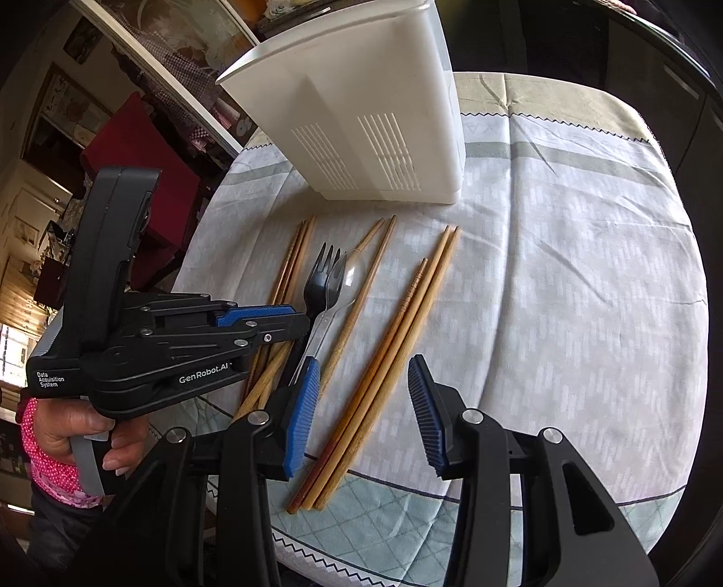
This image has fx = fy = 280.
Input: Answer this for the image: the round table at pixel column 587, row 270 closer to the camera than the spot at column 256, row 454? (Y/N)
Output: N
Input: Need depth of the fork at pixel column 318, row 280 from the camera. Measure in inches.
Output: 7.3 in
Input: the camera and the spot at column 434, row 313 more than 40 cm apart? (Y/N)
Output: N
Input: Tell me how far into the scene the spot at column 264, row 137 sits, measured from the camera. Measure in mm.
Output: 365 mm
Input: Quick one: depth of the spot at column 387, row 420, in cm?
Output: 17.2 cm
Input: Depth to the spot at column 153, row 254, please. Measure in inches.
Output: 36.7 in
